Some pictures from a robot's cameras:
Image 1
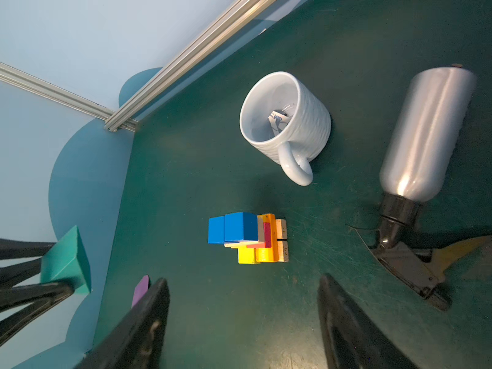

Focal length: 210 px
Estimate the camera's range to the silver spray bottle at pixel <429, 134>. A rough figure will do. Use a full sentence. From the lens, the silver spray bottle at pixel <429, 134> is about 18 centimeters away.
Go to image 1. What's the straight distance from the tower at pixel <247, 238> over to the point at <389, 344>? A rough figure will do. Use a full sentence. distance from the tower at pixel <247, 238> to the point at <389, 344> is roughly 18 centimeters
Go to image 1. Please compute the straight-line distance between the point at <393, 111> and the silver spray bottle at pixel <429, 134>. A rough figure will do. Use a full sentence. Between the point at <393, 111> and the silver spray bottle at pixel <429, 134>, the distance is 7 centimeters.
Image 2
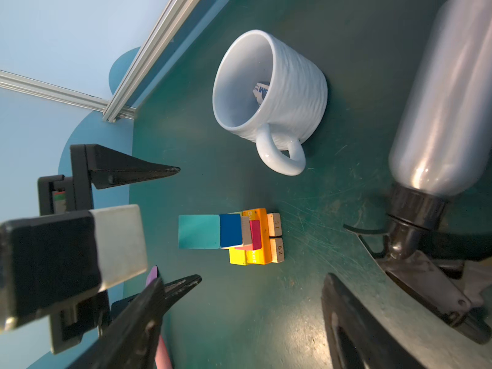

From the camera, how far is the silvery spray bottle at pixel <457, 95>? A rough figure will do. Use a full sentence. The camera sees the silvery spray bottle at pixel <457, 95> at a depth of 12 centimeters.
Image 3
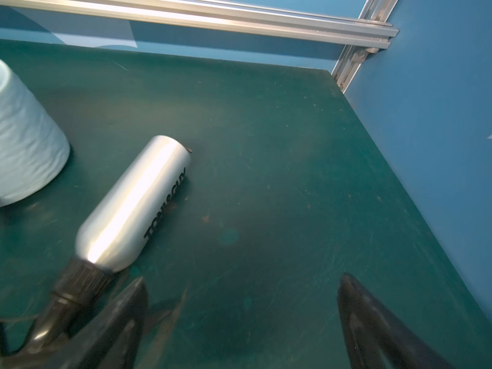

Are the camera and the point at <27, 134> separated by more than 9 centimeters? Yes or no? Yes
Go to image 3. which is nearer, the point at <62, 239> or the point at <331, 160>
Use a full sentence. Looking at the point at <62, 239> and the point at <331, 160>, what sits nearer the lens is the point at <62, 239>.
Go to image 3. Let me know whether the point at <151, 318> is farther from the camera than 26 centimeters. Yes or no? No
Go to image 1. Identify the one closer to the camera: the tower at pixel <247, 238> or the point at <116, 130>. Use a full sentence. Depth-wise, of the tower at pixel <247, 238> and the point at <116, 130>, the nearer is the tower at pixel <247, 238>.
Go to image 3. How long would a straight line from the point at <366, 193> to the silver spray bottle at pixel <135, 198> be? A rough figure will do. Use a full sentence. The straight-line distance between the point at <366, 193> and the silver spray bottle at pixel <135, 198> is 26 centimeters.
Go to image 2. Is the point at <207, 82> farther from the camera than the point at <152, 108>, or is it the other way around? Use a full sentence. Of the point at <207, 82> and the point at <152, 108>, the more distant from the viewpoint is the point at <152, 108>.
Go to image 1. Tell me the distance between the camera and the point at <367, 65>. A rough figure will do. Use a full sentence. The distance between the camera and the point at <367, 65> comes out to 27 centimeters.
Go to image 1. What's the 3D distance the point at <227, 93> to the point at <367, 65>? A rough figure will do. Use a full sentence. Going straight from the point at <227, 93> to the point at <367, 65> covers 27 centimeters.
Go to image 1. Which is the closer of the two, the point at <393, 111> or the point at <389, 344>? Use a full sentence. Comparing the point at <393, 111> with the point at <389, 344>, the nearer to the camera is the point at <389, 344>.
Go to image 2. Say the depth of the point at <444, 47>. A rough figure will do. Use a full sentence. The depth at the point at <444, 47> is 13 centimeters.
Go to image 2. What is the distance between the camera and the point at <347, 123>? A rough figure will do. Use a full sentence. The z-distance from the camera to the point at <347, 123> is 21 centimeters.
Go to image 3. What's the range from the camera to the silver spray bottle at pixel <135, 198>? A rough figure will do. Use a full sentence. The depth at the silver spray bottle at pixel <135, 198> is 16 centimeters.
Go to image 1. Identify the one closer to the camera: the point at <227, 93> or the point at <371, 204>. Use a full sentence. From the camera's viewpoint, the closer of the point at <227, 93> and the point at <371, 204> is the point at <371, 204>.
